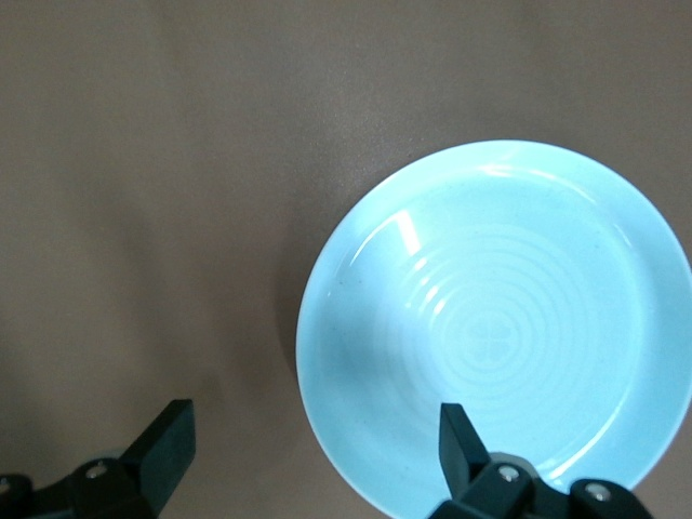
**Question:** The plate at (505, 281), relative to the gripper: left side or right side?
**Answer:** Right.

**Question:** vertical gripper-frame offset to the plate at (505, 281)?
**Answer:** 4.6 centimetres up.

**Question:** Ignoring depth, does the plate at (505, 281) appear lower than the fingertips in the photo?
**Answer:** No.

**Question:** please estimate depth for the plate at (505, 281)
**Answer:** Around 19.8 centimetres.

